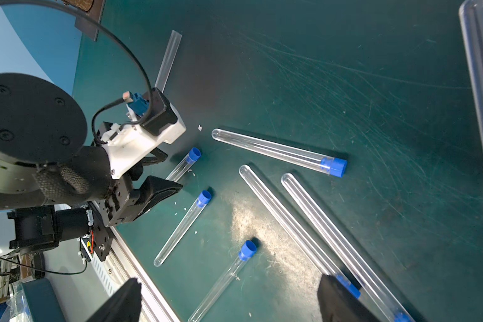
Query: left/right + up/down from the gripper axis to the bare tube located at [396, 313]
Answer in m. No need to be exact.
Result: 0.14 meters right and 0.09 meters down
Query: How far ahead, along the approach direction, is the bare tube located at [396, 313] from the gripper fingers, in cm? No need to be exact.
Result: Approximately 5 centimeters
